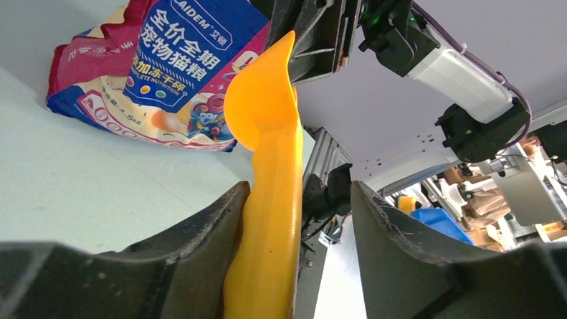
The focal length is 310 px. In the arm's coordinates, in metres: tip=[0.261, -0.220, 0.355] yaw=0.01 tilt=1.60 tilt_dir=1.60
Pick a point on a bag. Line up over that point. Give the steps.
Bag: pixel (144, 71)
Going straight down, the gripper lands at: (82, 316)
Gap right in the picture ≈ -0.074 m (as if seen from straight overhead; perspective puts the point's pixel right of the landing spot)
Gap up in the picture ≈ 0.208 m
Picture right, in the arm's axes = (cos(yaw), sin(yaw)) = (cos(0.01), sin(0.01)) = (1.000, 0.010)
Picture up, in the arm's axes = (-sin(yaw), cos(yaw)) = (-0.010, 1.000)
Move = gap right * picture right + gap up * picture up = -0.074 * (1.000, 0.010) + 0.208 * (-0.010, 1.000) = (-0.076, 0.207) m
New position = tip + move = (0.261, -0.220) + (-0.076, 0.207) = (0.185, -0.013) m
Length of the move = sqrt((-0.076)^2 + 0.207^2) = 0.221 m
Lined up already (within 0.02 m)? 0.221 >= 0.02, so no
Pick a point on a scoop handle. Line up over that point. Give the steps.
Scoop handle: pixel (262, 270)
Going straight down, the gripper lands at: (82, 316)
Gap right in the picture ≈ -0.024 m (as if seen from straight overhead; perspective puts the point's pixel right of the landing spot)
Gap up in the picture ≈ -0.050 m (as if seen from straight overhead; perspective puts the point's pixel above the landing spot)
Picture right, in the arm's axes = (cos(yaw), sin(yaw)) = (cos(0.01), sin(0.01)) = (1.000, 0.010)
Picture up, in the arm's axes = (-sin(yaw), cos(yaw)) = (-0.010, 1.000)
Move = gap right * picture right + gap up * picture up = -0.024 * (1.000, 0.010) + (-0.050) * (-0.010, 1.000) = (-0.024, -0.050) m
New position = tip + move = (0.261, -0.220) + (-0.024, -0.050) = (0.237, -0.270) m
Length of the move = sqrt((-0.024)^2 + (-0.050)^2) = 0.055 m
Lined up already (within 0.02 m)? 0.055 >= 0.02, so no
